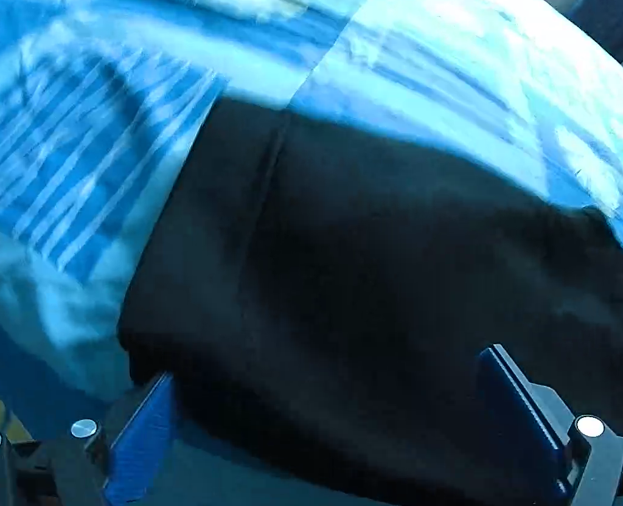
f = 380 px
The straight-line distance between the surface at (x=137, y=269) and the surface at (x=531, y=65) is 608 millimeters.
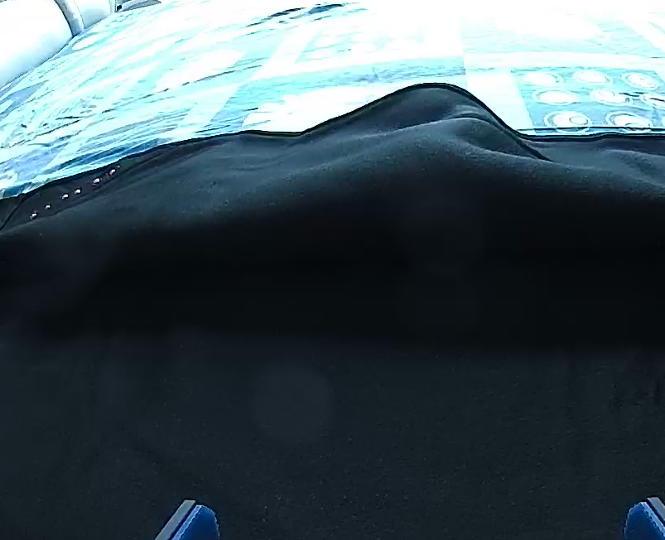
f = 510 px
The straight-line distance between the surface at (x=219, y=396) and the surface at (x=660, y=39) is 609 millimeters.
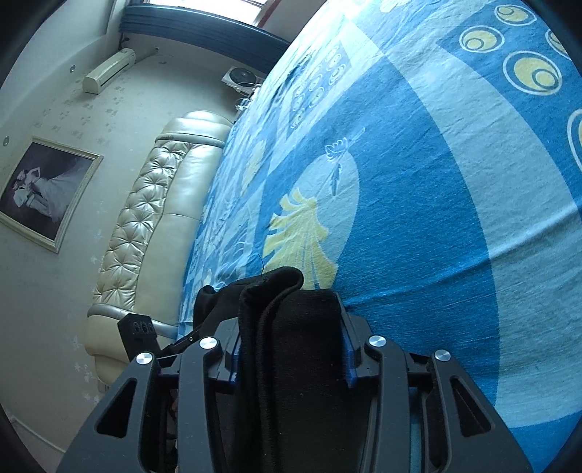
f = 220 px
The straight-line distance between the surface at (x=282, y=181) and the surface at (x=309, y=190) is 74 millimeters.
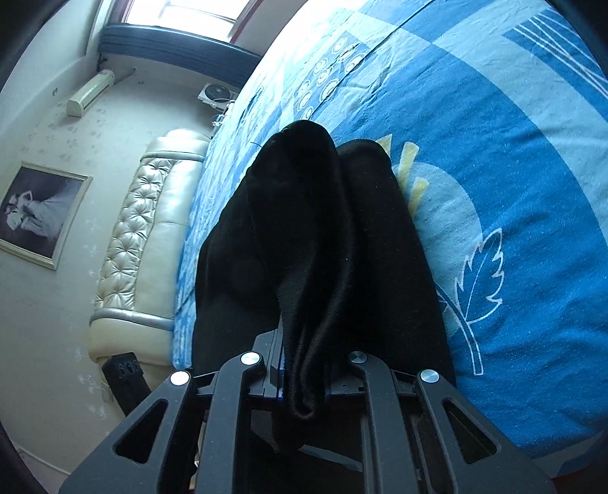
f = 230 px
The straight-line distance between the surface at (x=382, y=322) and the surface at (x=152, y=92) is 3265 millimeters.
